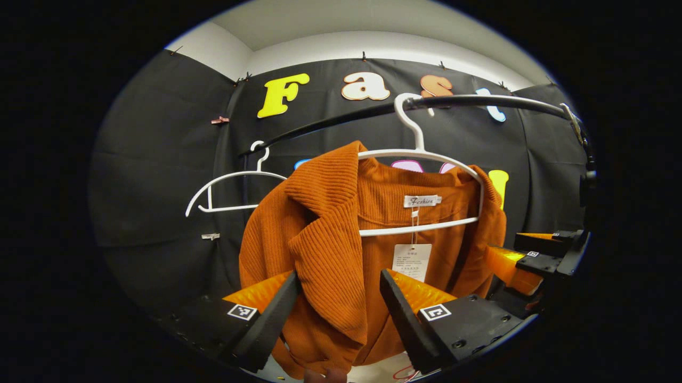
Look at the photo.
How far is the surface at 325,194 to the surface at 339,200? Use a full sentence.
From the surface at 325,194 to the surface at 339,200 it is 0.5in.
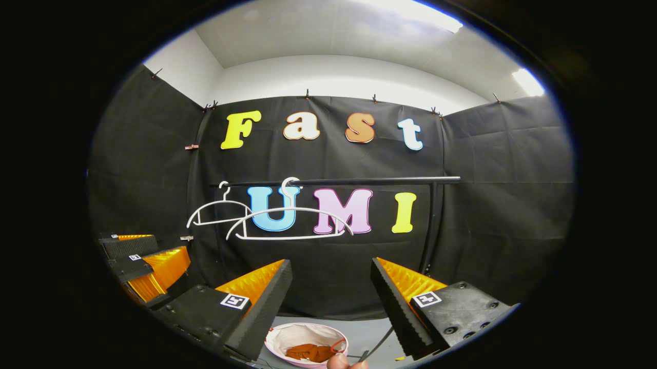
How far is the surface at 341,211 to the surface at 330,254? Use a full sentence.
From the surface at 341,211 to the surface at 330,254 it is 12.2in.
